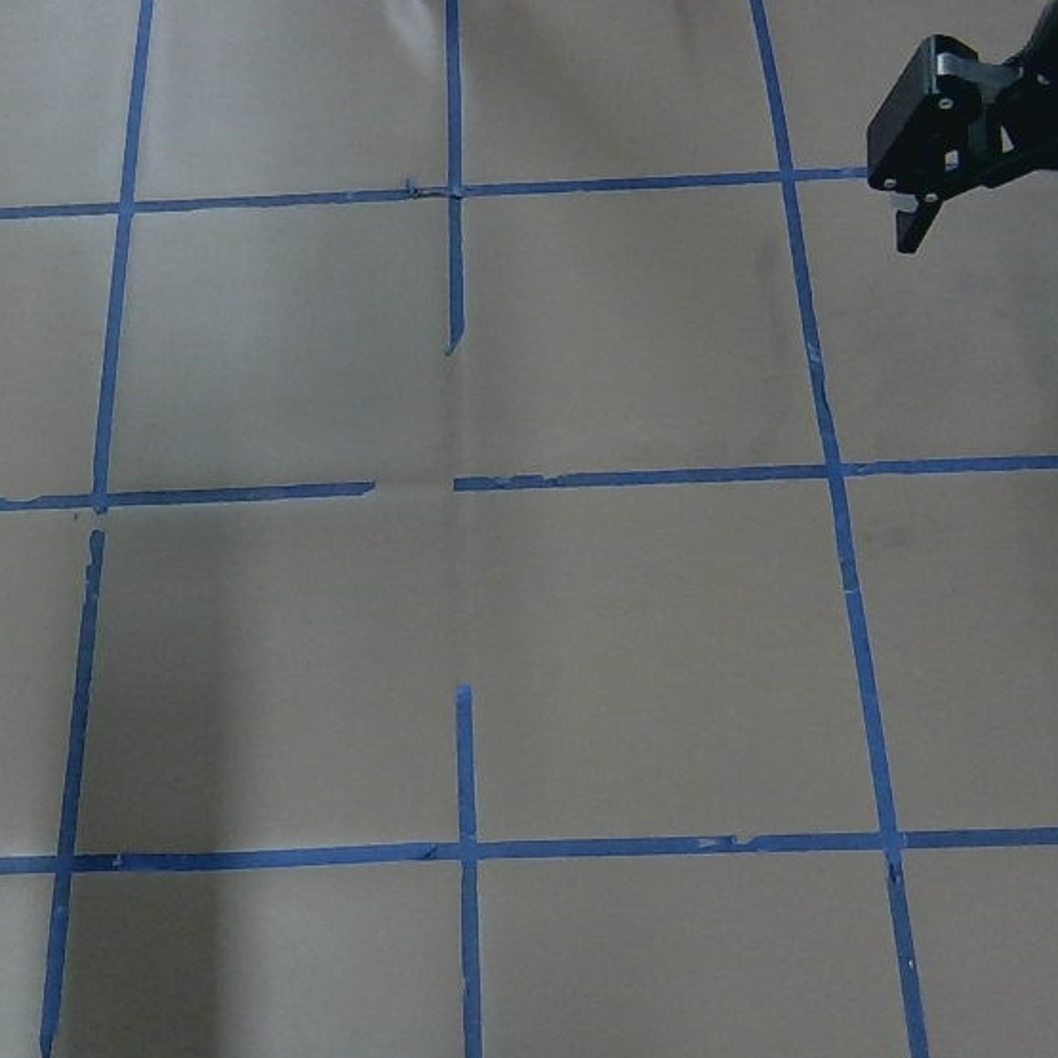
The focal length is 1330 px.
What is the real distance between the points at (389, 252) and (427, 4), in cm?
23.3
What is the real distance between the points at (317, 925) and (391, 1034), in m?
0.07
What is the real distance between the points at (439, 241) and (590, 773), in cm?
39.9
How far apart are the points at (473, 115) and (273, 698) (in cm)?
47.0
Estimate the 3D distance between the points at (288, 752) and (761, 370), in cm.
40.7
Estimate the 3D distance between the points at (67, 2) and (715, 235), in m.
0.56
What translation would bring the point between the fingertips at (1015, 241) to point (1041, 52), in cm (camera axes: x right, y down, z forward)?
-3.9, -4.3, -11.0
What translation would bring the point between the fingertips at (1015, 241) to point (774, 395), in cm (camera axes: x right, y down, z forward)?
-1.6, 3.8, 33.4
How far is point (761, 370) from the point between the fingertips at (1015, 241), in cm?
34.4
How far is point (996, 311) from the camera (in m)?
0.91
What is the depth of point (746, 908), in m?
0.77
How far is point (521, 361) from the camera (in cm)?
91.9
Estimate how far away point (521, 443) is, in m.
0.90
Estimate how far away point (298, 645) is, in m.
0.84
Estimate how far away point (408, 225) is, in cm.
97.2
